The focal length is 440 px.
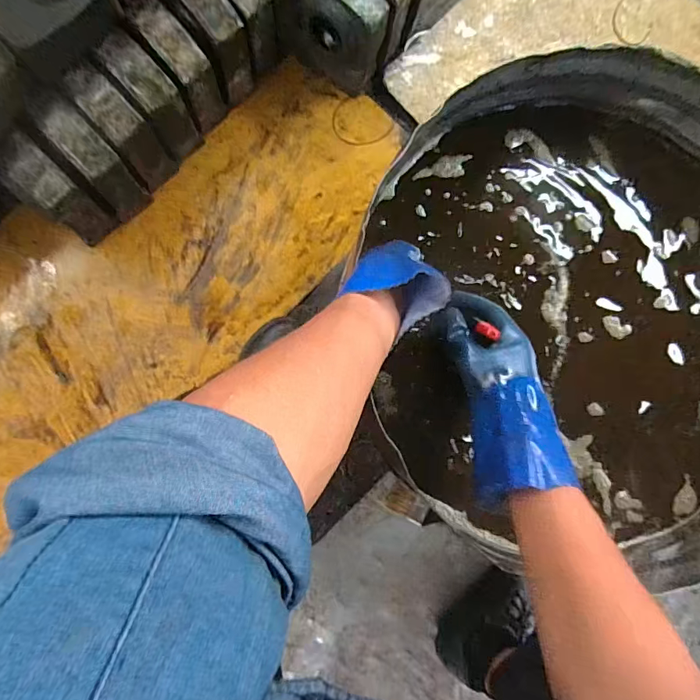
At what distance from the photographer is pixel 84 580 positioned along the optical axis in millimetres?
140

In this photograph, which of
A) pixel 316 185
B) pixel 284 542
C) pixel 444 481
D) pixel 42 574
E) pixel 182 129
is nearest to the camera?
pixel 42 574

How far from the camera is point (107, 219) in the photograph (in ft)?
2.593

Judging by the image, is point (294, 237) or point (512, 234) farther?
point (294, 237)

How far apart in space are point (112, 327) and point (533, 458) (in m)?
0.762

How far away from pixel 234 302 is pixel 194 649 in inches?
29.39

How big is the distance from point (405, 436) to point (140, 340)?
1.841 ft

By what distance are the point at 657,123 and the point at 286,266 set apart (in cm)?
61.2

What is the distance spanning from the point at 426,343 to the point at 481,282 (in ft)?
0.345

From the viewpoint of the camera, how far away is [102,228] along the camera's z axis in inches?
31.15

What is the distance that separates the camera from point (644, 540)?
54.2cm

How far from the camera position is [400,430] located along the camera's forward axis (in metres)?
0.531

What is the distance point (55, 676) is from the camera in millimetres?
118

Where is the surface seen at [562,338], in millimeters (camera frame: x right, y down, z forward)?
(260, -14, 543)

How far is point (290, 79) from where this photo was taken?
2.977 feet

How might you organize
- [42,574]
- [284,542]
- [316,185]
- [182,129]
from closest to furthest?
1. [42,574]
2. [284,542]
3. [182,129]
4. [316,185]

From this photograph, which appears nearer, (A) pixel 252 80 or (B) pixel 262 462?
(B) pixel 262 462

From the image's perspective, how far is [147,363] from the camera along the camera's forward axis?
2.723ft

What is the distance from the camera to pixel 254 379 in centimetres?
24.4

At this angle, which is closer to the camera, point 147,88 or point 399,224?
point 399,224

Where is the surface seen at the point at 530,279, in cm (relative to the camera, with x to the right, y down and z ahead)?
(22.4, -8.8, 55.1)

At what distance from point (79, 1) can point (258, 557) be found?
85.0cm

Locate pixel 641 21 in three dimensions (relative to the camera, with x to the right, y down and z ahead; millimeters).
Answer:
(653, -737, 994)
